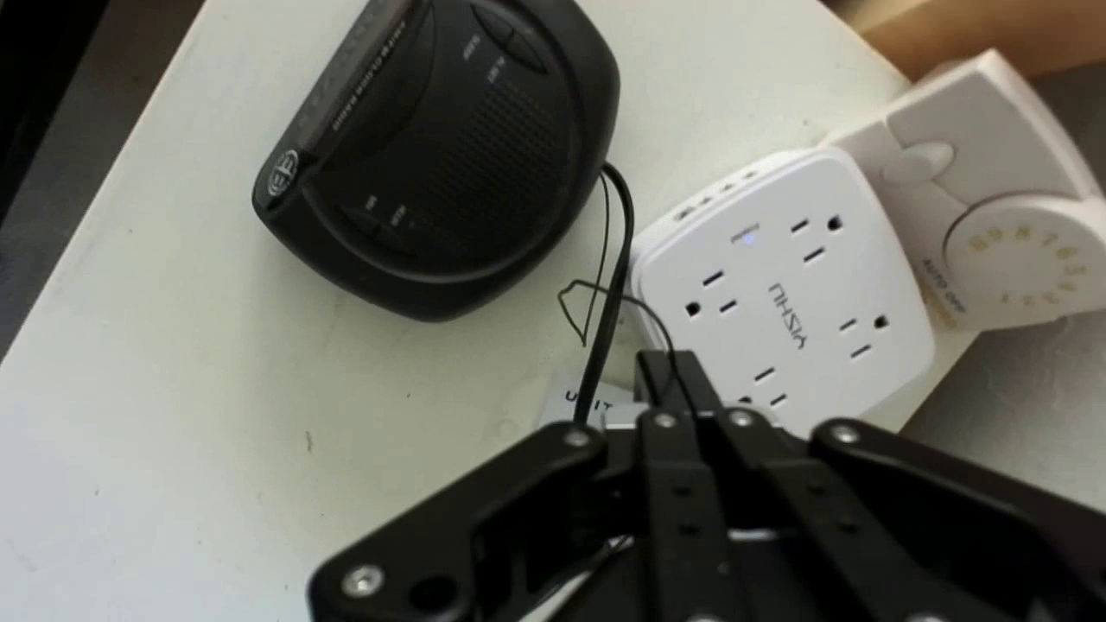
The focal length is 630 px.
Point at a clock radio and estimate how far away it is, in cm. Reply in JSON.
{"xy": [428, 178], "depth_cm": 21.8}
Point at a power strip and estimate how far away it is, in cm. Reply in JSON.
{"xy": [773, 277], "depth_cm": 24.3}
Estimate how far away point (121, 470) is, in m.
0.283
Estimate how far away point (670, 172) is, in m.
0.270
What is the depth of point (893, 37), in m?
0.275
